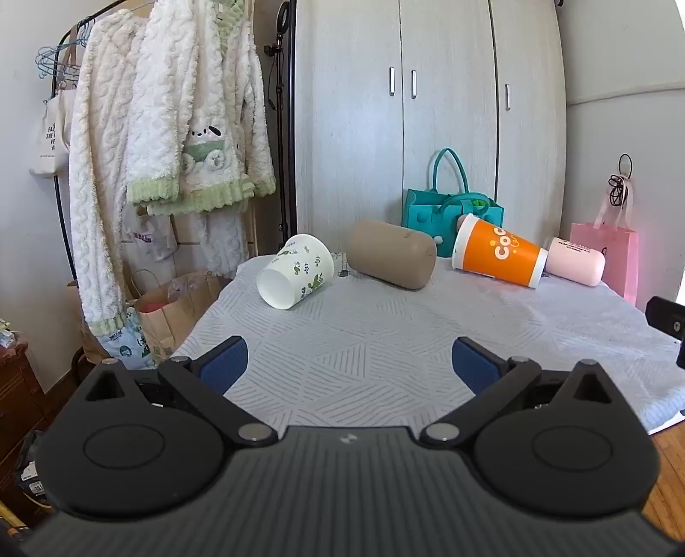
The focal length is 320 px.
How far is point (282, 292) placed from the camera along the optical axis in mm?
346

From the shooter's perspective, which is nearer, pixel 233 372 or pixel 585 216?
pixel 233 372

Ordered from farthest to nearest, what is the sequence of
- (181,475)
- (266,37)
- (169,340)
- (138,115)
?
(266,37)
(169,340)
(138,115)
(181,475)

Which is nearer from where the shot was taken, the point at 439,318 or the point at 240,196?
the point at 439,318

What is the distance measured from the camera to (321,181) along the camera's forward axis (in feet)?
3.245

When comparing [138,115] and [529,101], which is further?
[529,101]

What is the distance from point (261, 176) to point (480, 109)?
766 millimetres

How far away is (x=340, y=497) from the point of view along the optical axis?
0.043 metres

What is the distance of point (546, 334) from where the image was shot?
0.288 m

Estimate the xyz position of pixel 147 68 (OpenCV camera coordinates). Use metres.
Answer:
(-0.404, -0.399, 0.464)

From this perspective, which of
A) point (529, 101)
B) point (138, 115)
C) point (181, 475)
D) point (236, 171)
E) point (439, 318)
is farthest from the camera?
point (529, 101)

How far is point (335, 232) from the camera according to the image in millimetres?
1044

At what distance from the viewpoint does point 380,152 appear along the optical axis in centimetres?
97.1

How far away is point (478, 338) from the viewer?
0.293 m

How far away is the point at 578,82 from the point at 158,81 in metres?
1.399

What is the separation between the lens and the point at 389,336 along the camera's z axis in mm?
304

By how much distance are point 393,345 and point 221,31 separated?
854 mm

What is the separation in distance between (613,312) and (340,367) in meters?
0.384

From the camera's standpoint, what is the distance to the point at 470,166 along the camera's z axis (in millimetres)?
1003

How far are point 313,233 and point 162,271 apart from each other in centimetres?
69.3

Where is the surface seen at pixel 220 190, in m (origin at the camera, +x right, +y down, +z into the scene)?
(-0.287, -0.169, 0.677)

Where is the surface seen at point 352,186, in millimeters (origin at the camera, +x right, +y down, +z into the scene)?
(22, -250, 1001)

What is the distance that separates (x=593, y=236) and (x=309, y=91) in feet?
3.409
